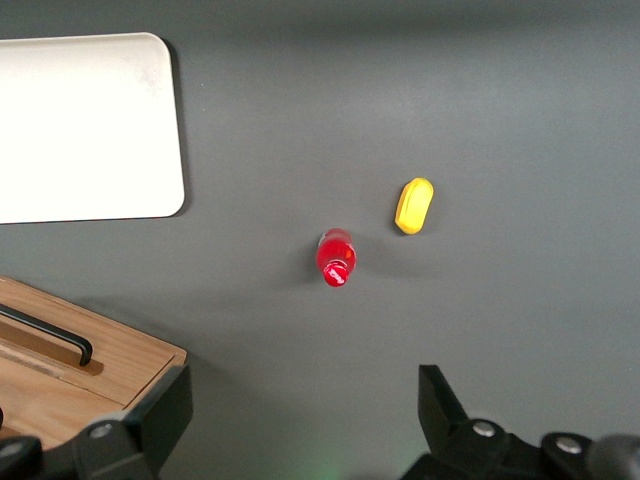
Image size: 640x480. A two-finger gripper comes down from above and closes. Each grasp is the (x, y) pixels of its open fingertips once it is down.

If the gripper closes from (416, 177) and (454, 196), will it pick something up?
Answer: No

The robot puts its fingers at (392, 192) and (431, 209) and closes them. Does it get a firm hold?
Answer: Yes

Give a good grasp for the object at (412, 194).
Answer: [[391, 186], [430, 221]]

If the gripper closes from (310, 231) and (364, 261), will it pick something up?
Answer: No

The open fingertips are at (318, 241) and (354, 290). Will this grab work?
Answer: Yes

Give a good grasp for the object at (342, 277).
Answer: [[310, 265], [357, 259]]

